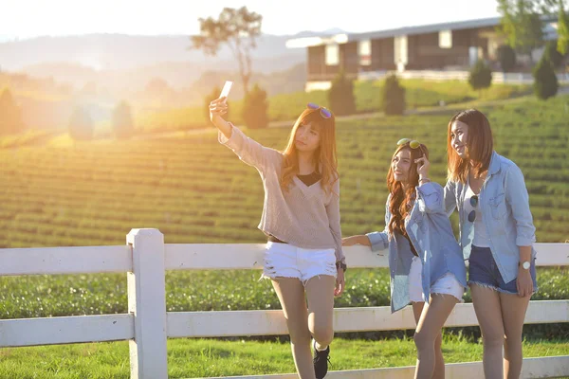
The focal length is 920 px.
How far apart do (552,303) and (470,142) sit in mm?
1668

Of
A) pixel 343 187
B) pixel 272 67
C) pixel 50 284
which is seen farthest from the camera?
pixel 272 67

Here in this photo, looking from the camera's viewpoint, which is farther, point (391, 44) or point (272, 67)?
point (272, 67)

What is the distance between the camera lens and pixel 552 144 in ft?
114

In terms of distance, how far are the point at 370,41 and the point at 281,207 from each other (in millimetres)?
49428

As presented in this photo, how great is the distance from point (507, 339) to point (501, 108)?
120ft

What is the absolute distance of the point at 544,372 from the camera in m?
5.93

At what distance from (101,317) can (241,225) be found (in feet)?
95.1

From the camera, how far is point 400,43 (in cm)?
5259

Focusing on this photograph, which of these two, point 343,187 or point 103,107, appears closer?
point 343,187

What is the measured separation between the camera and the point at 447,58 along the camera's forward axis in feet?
172

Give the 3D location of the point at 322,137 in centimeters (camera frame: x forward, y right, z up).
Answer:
(499, 21, 28)

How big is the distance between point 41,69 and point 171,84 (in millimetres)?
15926

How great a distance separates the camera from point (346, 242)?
5.45m

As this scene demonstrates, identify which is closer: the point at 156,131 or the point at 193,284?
the point at 193,284

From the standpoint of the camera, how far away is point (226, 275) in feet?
43.8

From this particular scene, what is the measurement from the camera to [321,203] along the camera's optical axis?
501cm

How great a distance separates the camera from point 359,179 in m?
35.1

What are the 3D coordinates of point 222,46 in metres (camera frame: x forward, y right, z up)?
(61.25, -4.15, 9.53)

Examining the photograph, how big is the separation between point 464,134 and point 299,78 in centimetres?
7452

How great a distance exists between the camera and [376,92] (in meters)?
47.7

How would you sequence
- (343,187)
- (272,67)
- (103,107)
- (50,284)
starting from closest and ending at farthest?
1. (50,284)
2. (343,187)
3. (103,107)
4. (272,67)

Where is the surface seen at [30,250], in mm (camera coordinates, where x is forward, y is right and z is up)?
(4793, -1326, -320)
